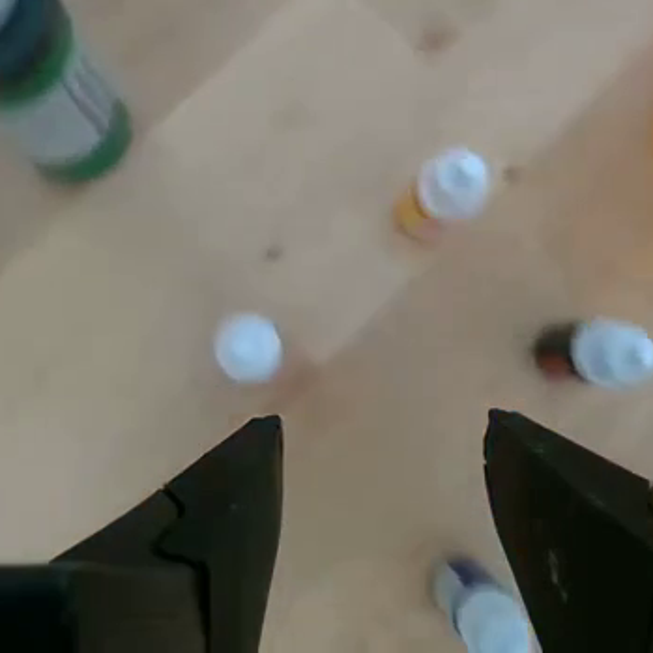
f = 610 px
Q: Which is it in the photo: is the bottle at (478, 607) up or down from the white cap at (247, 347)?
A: down
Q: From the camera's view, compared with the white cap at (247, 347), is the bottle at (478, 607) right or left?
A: right
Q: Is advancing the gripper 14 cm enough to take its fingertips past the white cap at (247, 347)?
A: yes
